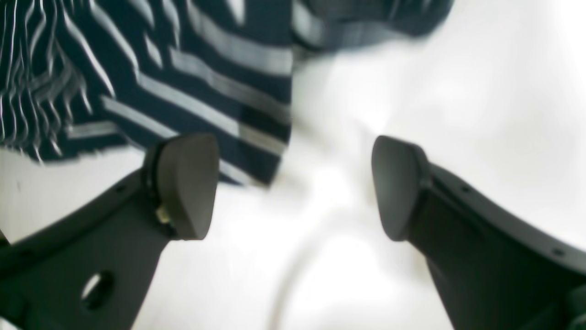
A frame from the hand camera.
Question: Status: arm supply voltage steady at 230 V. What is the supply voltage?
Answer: 230 V

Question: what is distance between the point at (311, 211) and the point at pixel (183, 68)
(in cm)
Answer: 15.2 cm

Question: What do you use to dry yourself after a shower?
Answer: A towel

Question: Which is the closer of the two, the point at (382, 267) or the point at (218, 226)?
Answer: the point at (382, 267)

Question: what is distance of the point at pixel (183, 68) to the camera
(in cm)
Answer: 19.9 cm

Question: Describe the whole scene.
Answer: Two dark gripper fingers reach in from the bottom corners over a bright white surface. A dark navy fabric with white stripes lies across the upper left and top of the view. The image is somewhat blurry, and most of the right side is plain white.

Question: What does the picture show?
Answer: A close view of two dark gripper fingers above a white surface, with a dark navy and white striped cloth nearby.

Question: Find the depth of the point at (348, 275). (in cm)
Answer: 14.3 cm

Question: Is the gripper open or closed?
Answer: Open

